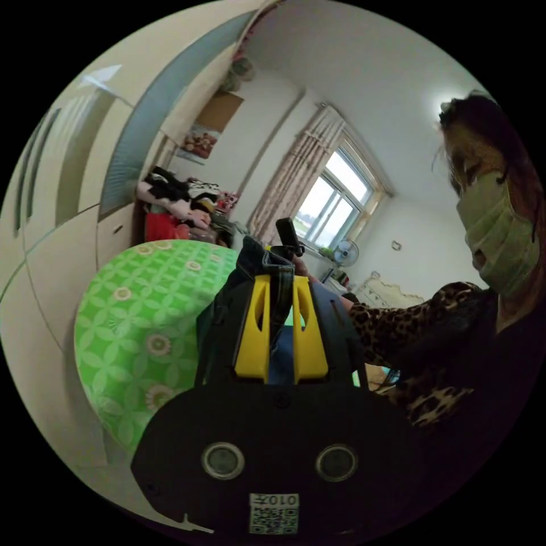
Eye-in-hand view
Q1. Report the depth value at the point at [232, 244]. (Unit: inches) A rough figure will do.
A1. Roughly 72 inches.

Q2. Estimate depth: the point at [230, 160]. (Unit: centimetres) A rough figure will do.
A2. That's 168 centimetres.

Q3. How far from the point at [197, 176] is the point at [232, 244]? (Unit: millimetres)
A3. About 1044 millimetres apart.

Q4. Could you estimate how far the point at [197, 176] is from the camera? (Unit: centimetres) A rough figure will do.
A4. Roughly 166 centimetres.

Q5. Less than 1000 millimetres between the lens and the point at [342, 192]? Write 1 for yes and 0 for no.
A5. 0

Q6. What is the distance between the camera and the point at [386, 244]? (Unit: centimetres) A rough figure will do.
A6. 277 centimetres, roughly.

